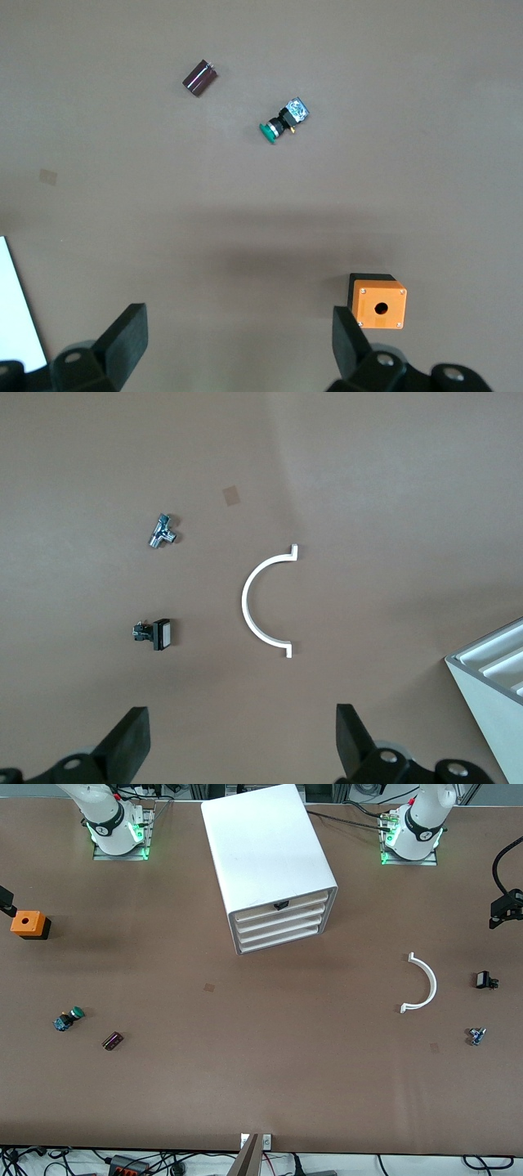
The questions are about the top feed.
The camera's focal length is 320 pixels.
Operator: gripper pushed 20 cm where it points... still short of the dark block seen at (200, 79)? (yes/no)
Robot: Yes
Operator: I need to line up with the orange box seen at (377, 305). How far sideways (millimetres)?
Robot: 207 mm to the right
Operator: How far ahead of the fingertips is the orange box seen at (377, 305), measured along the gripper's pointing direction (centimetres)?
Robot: Roughly 34.8 cm
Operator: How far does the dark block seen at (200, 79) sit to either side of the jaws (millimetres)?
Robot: 86 mm to the left
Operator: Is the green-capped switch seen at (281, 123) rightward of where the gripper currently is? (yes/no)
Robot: Yes
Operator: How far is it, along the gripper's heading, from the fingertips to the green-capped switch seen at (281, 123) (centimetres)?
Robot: Roughly 36.8 cm
